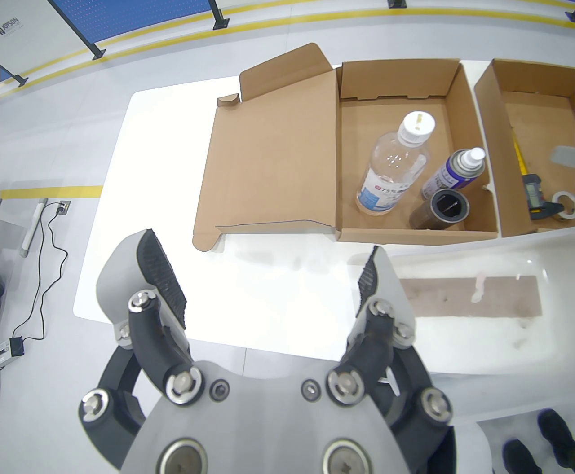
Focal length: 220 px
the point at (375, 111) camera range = 0.415m
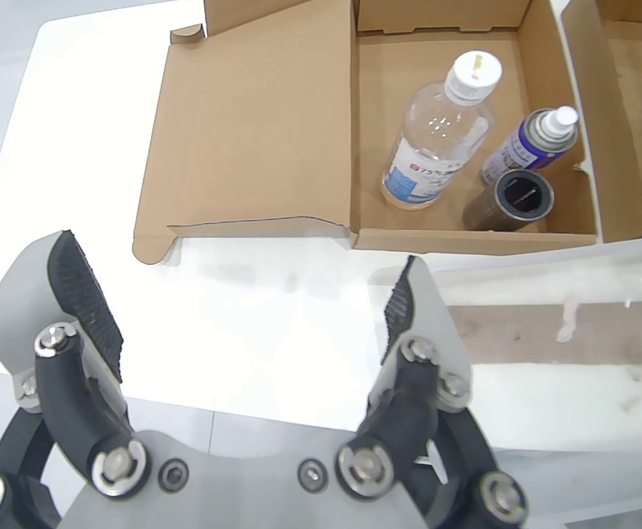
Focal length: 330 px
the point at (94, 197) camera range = 0.401m
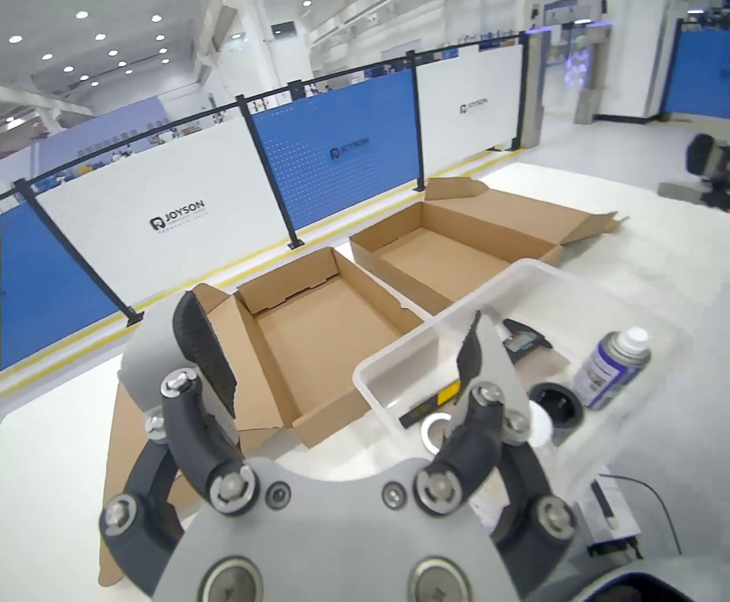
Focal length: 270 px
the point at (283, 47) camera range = 2.714m
